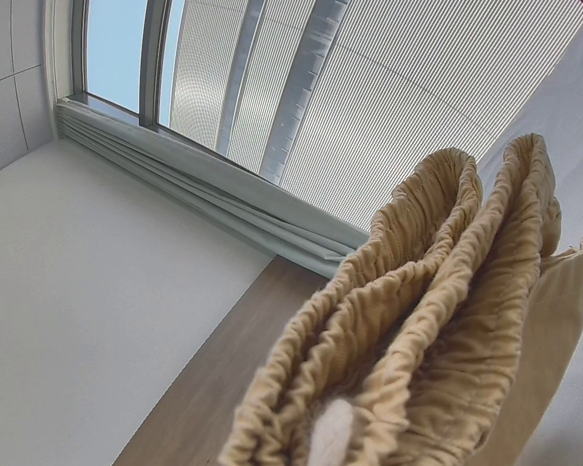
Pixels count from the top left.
Distance of the spot at pixel (x=149, y=119) from camera < 70cm? (yes/no) No.
what is distance of the spot at pixel (x=483, y=76) to the camera
Roughly is fine. It's 75cm away.
If you measured from the camera, would the spot at pixel (x=115, y=290) or the spot at pixel (x=88, y=233) be closer? The spot at pixel (x=115, y=290) is closer to the camera.
